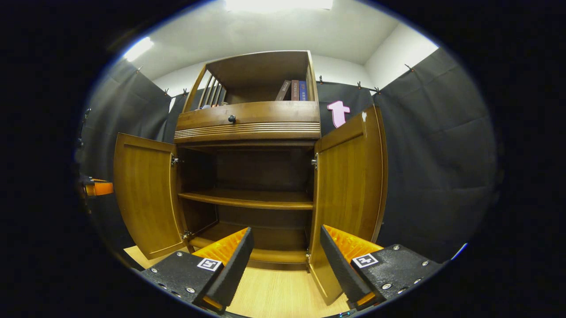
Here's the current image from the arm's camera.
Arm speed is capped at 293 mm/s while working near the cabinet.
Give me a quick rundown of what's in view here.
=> A brown wooden cabinet stands against dark curtains, with a few books on its upper shelf and bare shelves below. Two black and orange gripper fingers reach in from the bottom, and a pink shape hangs on the curtain behind the cabinet.
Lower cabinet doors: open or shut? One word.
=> Open
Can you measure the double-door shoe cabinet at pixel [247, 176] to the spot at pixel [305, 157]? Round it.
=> About 37 cm.
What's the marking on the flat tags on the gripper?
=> black and white marker pattern
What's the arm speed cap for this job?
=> 293 mm/s
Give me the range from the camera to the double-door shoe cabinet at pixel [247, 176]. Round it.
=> Approximately 83 cm.
